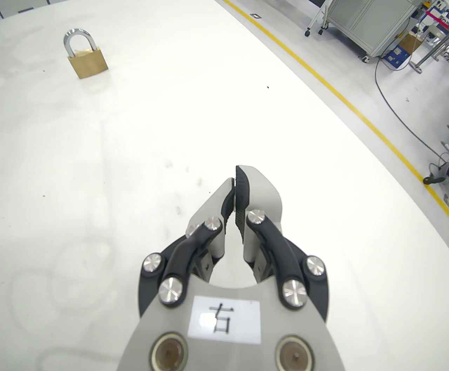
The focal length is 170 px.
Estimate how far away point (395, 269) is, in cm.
20.7
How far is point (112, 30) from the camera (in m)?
0.291
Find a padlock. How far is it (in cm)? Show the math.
Position in the image: (86, 60)
Opposite edges: (71, 29), (94, 75)
Apparent span = sqrt((94 - 71)**2 + (75 - 29)**2) = 51 px
True span ~ 6.2 cm
Distance = focal length * true span / apparent span = 170 * 6.2 / 51 = 20.7 cm
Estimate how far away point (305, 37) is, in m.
1.947
